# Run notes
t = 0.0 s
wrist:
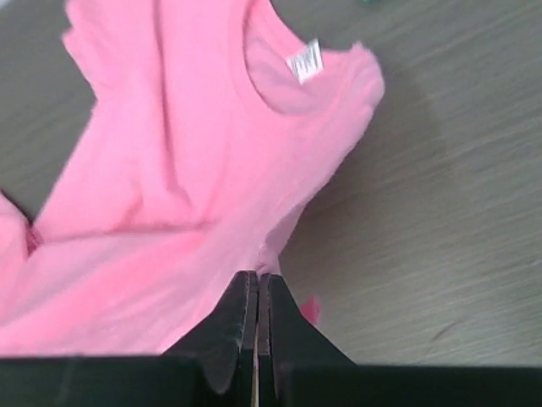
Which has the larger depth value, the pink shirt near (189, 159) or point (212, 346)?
My answer is the pink shirt near (189, 159).
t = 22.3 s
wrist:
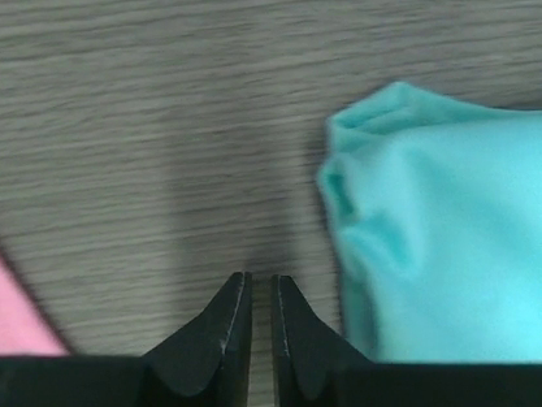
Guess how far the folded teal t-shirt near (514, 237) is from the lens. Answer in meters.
Depth: 0.131 m.
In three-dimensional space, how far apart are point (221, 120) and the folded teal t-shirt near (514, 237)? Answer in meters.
Roughly 0.086 m in a straight line.
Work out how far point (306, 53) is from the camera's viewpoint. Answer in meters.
Approximately 0.149 m.
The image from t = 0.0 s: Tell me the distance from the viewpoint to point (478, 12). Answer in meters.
Around 0.427 m.
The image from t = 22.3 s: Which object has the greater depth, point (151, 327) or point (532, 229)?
That's point (151, 327).
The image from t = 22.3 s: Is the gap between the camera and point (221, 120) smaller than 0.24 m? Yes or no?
Yes.
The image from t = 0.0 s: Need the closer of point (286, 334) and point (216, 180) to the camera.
That would be point (286, 334).
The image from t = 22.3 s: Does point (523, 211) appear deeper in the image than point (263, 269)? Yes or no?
No.
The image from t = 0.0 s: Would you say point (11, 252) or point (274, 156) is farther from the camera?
Point (11, 252) lies farther out.
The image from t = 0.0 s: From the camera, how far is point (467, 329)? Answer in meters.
0.409 m from the camera.
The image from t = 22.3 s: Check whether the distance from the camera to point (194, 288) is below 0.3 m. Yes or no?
Yes.
